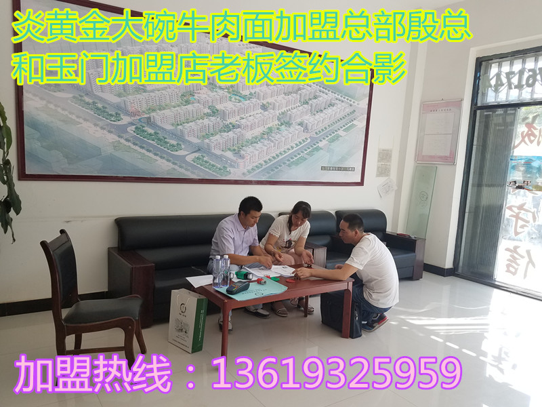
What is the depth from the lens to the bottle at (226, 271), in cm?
302.7
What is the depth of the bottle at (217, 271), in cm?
297.2
